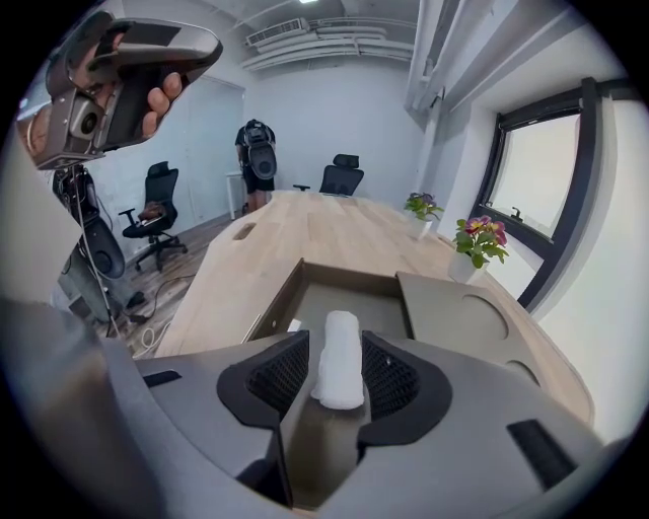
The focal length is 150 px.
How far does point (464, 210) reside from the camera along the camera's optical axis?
1.060 meters

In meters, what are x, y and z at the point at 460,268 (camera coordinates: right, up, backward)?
(0.270, -0.022, -0.262)

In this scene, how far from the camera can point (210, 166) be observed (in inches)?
73.25

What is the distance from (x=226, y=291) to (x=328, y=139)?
2671 millimetres

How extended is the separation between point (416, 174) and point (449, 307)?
205.6 centimetres

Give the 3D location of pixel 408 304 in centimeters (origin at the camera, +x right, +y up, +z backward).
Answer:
(8.2, -5.1, -15.0)

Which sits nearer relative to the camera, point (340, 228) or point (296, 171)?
point (340, 228)

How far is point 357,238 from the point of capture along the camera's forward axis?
39.9cm

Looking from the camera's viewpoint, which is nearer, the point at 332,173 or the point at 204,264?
the point at 204,264

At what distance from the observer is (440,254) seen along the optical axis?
0.390m

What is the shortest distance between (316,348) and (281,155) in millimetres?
3079

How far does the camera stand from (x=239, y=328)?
0.488 ft

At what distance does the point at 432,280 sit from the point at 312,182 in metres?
2.698

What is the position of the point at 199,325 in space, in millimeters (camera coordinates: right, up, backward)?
(-156, -81, -138)

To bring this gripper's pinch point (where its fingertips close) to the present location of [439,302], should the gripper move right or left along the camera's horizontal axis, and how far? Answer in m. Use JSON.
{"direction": "right", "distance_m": 0.135}

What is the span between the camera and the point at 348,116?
1.794 m

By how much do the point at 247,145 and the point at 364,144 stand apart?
1.612 meters

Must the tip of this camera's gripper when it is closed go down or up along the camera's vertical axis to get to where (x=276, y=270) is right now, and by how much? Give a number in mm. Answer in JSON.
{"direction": "up", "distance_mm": 32}

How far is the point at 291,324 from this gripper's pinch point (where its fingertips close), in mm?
73

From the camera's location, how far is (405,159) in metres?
1.886

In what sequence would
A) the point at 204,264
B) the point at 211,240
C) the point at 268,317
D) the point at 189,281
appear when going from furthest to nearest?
the point at 211,240 → the point at 189,281 → the point at 204,264 → the point at 268,317

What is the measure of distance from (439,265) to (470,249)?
0.354ft

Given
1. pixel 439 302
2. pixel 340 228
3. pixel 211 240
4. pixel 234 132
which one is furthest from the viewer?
pixel 234 132

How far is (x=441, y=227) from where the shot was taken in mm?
1209

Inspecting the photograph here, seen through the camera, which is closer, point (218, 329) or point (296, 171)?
point (218, 329)

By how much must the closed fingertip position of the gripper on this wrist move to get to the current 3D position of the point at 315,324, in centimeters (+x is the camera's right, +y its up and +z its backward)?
(-1.1, -2.6, -6.2)

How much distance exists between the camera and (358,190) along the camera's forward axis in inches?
91.62
